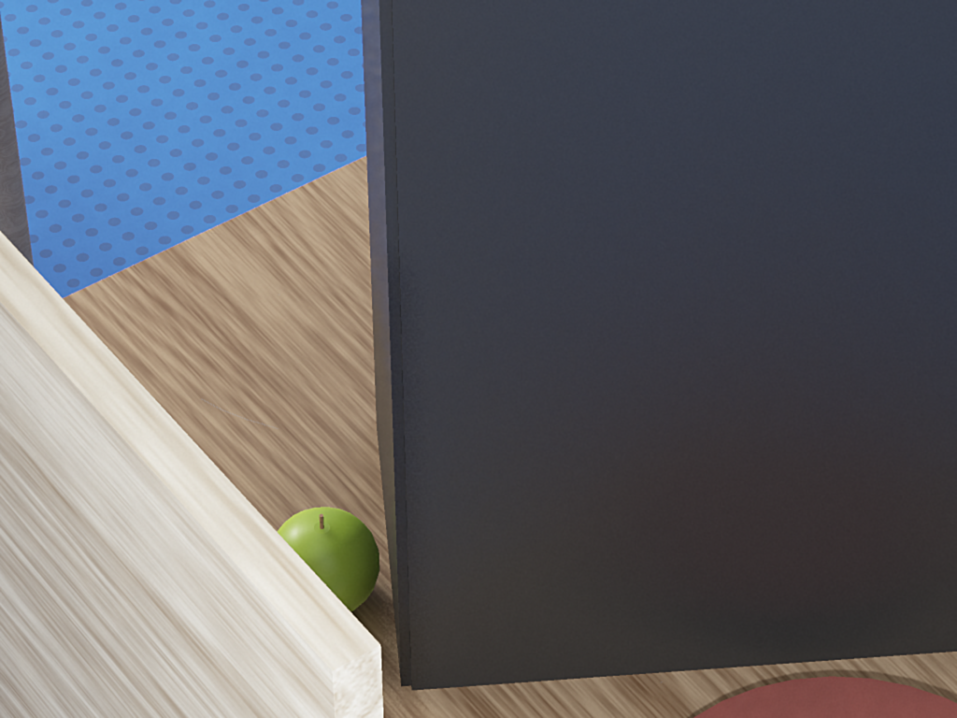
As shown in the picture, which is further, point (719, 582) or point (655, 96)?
point (719, 582)

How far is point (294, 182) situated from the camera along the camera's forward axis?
3192 mm

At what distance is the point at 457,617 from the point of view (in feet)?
6.136

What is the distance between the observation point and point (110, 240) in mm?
3136

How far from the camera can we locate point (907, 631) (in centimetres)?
191.3

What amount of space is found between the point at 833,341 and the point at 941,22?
0.210 m

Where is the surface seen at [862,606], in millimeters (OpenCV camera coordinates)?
(214, 138, 1894)

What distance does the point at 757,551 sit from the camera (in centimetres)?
185.4

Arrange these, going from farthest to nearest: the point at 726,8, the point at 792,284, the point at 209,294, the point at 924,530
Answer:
the point at 209,294, the point at 924,530, the point at 792,284, the point at 726,8

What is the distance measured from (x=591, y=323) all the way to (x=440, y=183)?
4.95 inches

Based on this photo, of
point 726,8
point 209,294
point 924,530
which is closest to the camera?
point 726,8

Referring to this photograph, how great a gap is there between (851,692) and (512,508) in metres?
0.229

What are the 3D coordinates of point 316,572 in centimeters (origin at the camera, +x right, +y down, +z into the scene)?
(-9.1, 12.0, 190.8)

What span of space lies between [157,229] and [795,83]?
1.591 m

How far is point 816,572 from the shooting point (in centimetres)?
187.1

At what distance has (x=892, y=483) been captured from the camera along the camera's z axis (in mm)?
1825

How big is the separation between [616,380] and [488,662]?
22.6 cm

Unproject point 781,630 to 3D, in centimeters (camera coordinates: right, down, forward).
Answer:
(17.0, 15.2, 190.2)

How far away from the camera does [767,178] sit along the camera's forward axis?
166.2cm

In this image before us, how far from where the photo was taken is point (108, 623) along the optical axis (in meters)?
1.348

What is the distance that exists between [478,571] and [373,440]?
22.4 centimetres

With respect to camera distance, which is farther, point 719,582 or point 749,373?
point 719,582

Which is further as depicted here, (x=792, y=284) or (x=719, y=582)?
(x=719, y=582)
